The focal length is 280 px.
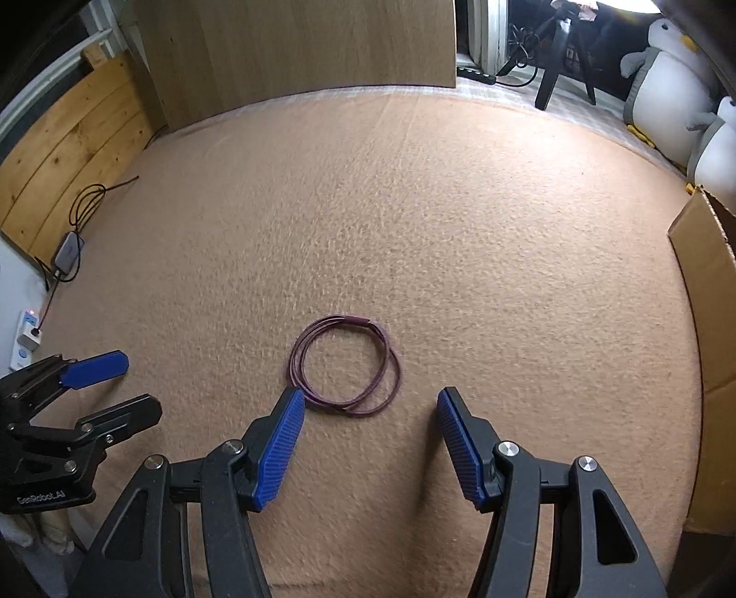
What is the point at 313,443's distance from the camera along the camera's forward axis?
124mm

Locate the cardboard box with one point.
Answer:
(704, 285)

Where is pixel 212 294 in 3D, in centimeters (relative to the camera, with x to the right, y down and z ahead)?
(-10.7, -1.7, 17.2)

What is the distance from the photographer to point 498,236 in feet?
0.514

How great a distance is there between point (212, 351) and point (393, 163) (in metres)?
0.187

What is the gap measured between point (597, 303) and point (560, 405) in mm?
69

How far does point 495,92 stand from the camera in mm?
257

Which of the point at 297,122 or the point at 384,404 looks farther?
the point at 297,122

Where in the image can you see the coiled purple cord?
(345, 368)

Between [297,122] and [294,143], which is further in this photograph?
[297,122]

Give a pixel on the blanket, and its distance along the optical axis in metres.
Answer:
(414, 207), 0.175 metres

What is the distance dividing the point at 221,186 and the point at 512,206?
0.254 metres

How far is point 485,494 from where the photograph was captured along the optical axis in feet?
0.204

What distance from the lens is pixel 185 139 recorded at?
331 millimetres

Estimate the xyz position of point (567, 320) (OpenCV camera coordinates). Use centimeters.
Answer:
(10.8, 0.1, 12.9)

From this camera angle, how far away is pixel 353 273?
160 millimetres

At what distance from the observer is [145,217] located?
0.243 m

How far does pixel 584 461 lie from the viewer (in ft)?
0.200

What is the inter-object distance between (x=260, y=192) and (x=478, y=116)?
22.8cm

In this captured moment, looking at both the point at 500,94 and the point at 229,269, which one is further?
the point at 500,94
